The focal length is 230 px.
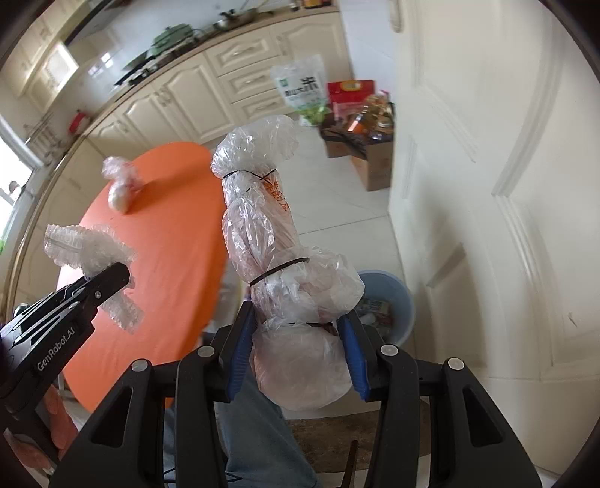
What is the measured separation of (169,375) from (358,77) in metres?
1.508

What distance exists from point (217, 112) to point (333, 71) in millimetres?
809

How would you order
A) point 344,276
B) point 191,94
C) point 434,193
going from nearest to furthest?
point 344,276
point 434,193
point 191,94

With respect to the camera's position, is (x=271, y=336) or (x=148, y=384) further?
(x=271, y=336)

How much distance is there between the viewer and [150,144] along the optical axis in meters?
1.417

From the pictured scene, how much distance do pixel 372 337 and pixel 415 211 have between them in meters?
0.643

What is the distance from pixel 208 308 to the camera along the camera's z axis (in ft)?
0.722

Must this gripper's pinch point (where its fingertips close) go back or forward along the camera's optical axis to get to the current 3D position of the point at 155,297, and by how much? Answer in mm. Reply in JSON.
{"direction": "forward", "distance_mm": 106}

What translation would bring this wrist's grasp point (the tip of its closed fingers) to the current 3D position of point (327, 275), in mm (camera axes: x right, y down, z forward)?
(14, -23, -25)

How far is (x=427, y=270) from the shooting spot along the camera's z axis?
1.866 feet

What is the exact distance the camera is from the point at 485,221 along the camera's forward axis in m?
0.258

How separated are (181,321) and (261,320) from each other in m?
0.155

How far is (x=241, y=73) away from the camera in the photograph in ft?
3.568

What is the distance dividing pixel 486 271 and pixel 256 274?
357 mm

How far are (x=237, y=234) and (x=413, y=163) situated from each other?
1.955 ft

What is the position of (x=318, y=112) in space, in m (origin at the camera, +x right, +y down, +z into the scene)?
(0.145, -0.830, 1.258)

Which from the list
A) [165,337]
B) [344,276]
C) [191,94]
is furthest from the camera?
[191,94]

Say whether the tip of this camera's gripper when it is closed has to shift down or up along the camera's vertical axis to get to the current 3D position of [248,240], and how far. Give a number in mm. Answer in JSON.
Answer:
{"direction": "up", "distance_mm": 39}

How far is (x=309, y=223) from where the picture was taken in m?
1.069

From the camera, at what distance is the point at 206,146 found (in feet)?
5.097

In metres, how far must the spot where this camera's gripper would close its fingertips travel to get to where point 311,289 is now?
0.036

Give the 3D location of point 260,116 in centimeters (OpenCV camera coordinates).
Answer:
(-23.3, -88.8, 139.4)

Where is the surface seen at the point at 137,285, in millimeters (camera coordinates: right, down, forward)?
(-210, 52, 253)

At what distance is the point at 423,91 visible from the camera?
0.333m

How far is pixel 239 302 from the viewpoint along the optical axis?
18.34 inches

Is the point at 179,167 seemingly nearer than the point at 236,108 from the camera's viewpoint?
Yes
